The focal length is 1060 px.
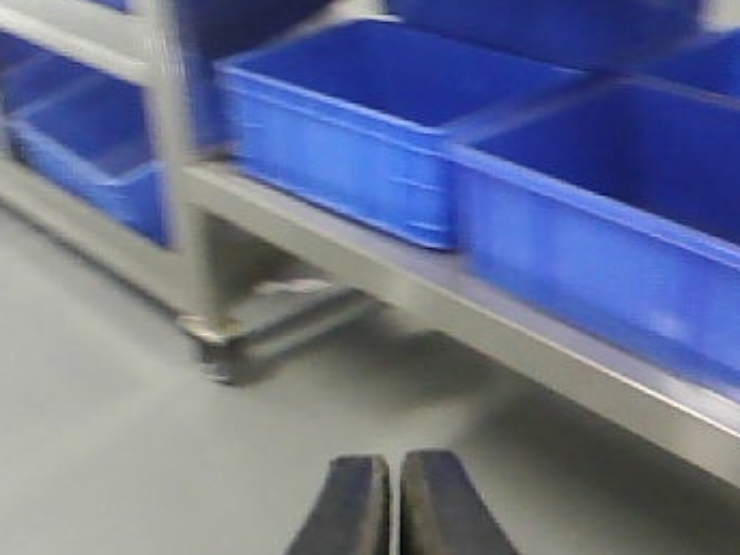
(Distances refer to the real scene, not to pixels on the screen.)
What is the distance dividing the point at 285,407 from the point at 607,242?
755mm

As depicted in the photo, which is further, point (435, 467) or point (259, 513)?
point (259, 513)

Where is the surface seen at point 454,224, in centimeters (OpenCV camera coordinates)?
(10.6, -6.5, 132.1)

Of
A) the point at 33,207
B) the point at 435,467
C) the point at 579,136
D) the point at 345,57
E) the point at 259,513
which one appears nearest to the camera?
the point at 435,467

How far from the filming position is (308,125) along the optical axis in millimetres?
1419

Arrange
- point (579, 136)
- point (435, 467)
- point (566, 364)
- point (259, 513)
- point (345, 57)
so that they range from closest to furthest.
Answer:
point (435, 467) → point (566, 364) → point (579, 136) → point (259, 513) → point (345, 57)

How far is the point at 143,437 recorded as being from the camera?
5.416 feet

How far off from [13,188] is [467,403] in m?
1.076

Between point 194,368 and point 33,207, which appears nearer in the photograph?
point 194,368

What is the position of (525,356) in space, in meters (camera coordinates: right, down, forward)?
(0.172, 0.087, 1.174)

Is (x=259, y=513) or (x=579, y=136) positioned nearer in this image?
(x=579, y=136)

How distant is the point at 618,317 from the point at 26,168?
4.608 ft

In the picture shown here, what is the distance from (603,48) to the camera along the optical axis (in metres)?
1.459

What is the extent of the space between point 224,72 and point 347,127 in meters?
0.259

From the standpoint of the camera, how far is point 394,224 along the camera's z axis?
1368 millimetres

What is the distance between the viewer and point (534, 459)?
1.560 m

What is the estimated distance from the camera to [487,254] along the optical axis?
4.093ft

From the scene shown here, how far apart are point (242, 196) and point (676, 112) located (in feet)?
2.000

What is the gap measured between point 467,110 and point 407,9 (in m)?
0.209

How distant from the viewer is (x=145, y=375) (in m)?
1.801

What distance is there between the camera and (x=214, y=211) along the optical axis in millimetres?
1605

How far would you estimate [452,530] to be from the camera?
96mm

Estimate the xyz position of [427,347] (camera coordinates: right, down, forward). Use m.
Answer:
(0.098, 0.121, 1.828)
